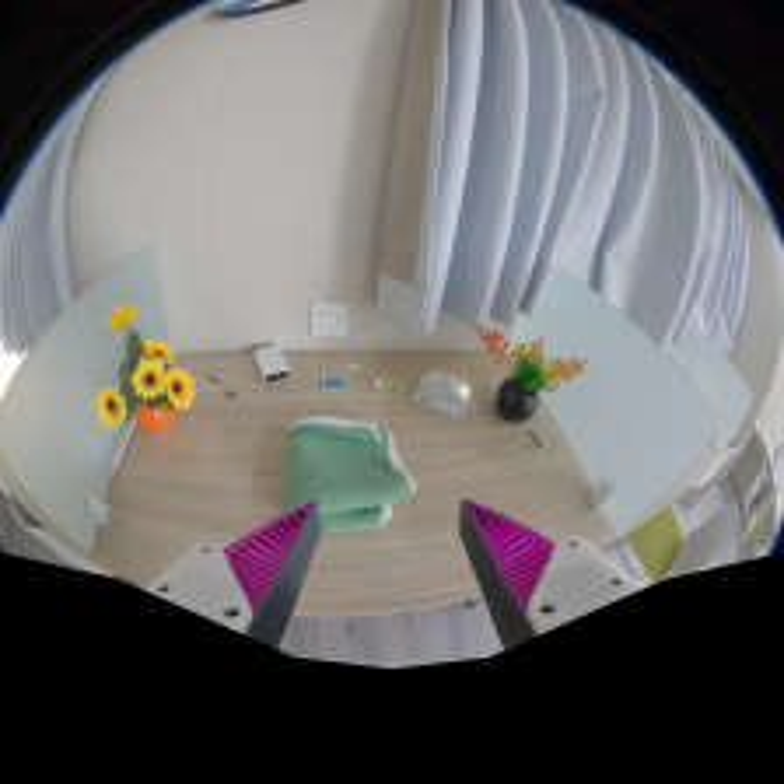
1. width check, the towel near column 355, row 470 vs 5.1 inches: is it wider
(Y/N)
Y
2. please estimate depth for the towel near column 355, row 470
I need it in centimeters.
It's roughly 45.3 centimeters from the lens.
